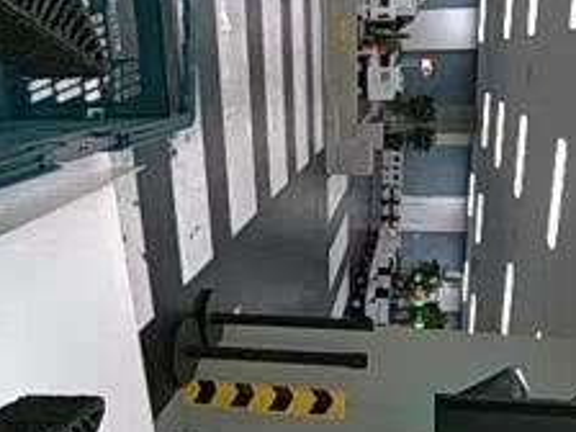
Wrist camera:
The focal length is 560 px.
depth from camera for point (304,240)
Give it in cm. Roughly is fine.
559 centimetres
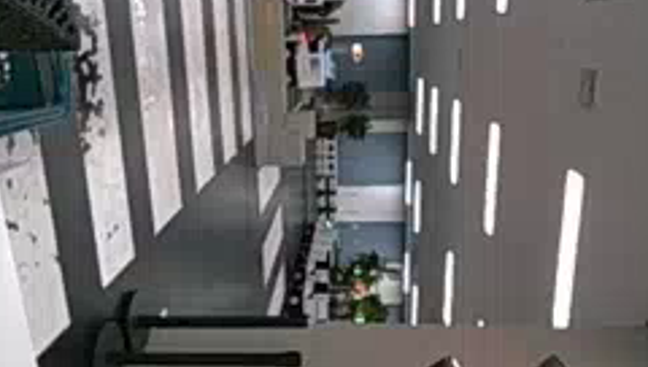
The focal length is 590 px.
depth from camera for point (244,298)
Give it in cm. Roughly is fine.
594 centimetres
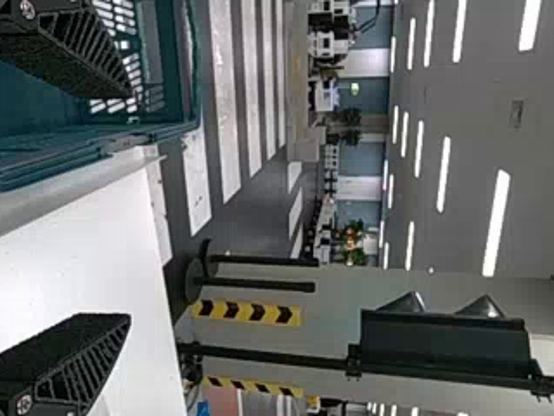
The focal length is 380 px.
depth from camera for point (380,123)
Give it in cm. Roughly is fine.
1349 centimetres
